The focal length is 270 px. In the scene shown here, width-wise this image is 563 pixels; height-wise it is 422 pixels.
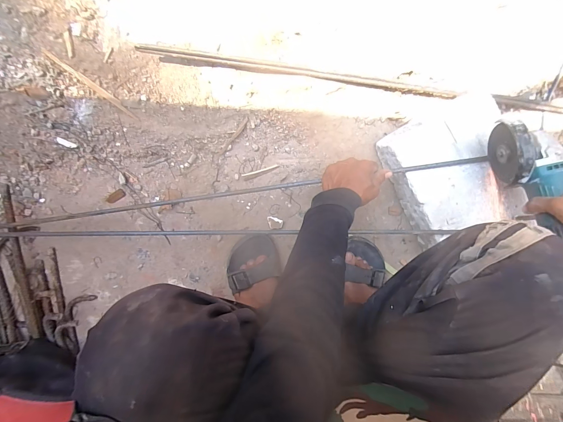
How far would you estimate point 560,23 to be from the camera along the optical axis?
51.3 cm

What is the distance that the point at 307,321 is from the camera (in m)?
0.286

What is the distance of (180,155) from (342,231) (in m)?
0.358

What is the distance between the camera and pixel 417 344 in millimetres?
330

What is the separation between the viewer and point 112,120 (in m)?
0.504

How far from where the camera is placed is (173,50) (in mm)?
446

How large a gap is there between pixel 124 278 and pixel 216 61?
18.46 inches

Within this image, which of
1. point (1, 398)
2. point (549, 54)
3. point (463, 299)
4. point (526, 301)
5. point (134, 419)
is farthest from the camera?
point (549, 54)

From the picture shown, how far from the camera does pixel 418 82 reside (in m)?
0.532

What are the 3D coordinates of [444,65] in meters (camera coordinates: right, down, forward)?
(0.321, -0.288, 0.523)

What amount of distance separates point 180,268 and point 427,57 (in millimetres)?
651

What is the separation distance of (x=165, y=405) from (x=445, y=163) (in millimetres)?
519

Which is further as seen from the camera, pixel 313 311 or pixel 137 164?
pixel 137 164

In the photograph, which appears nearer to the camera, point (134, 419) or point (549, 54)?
point (134, 419)

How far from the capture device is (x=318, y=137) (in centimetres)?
56.6

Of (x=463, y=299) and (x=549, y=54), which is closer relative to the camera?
(x=463, y=299)

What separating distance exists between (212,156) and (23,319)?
0.493m

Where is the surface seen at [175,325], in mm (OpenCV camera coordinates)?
(-79, 85, 203)

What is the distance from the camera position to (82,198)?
1.774 ft

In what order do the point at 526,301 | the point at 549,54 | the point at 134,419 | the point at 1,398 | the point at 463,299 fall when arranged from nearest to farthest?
1. the point at 134,419
2. the point at 526,301
3. the point at 463,299
4. the point at 1,398
5. the point at 549,54

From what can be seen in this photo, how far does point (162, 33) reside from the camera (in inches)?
18.79

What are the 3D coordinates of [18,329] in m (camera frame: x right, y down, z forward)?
(-0.519, 0.233, 0.548)

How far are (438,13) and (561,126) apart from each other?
39.2cm
